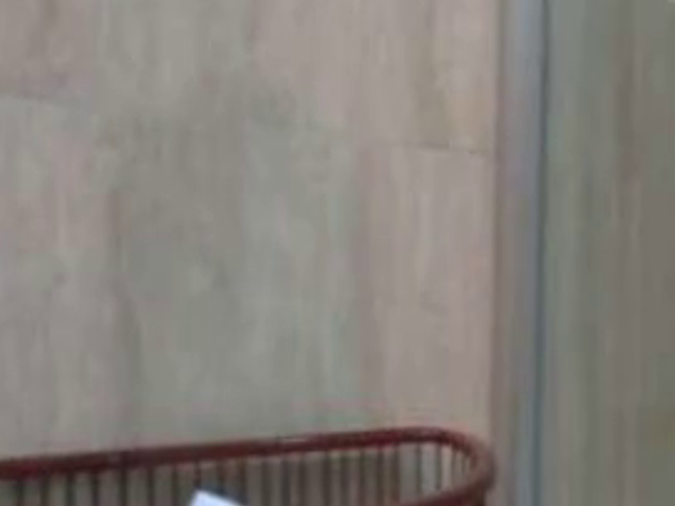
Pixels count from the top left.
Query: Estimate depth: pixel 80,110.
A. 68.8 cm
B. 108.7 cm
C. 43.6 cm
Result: A. 68.8 cm
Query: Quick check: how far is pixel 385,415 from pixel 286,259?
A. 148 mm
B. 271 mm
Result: A. 148 mm
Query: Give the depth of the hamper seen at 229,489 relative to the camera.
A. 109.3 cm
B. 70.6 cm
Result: B. 70.6 cm
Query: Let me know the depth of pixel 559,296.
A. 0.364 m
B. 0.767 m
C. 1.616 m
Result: B. 0.767 m
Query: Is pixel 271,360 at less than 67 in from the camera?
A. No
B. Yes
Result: B. Yes
